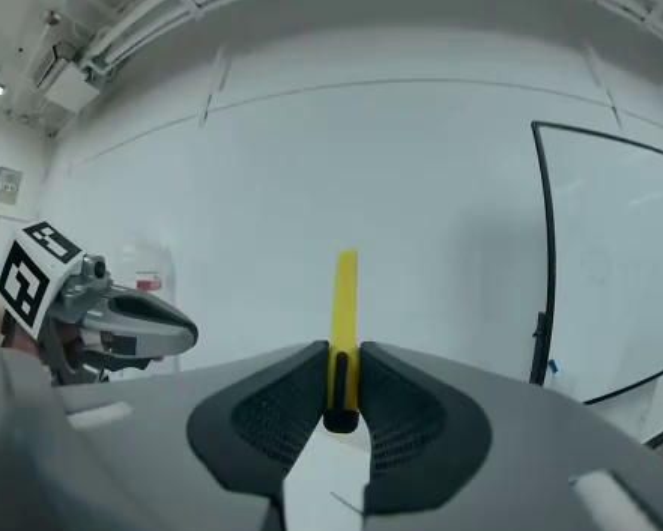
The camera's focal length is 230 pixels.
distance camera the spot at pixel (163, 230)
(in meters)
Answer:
The camera is 1.225 m from the spot at pixel (163, 230).
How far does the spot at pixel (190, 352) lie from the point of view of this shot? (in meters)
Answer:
1.162 m from the camera.
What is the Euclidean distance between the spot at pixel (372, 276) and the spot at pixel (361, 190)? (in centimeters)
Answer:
That's roughly 35.7 cm.
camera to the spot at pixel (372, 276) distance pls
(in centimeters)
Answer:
Depth: 89.2 cm.
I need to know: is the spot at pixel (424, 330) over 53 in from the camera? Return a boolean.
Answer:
false
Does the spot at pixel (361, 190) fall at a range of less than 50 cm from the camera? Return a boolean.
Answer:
false
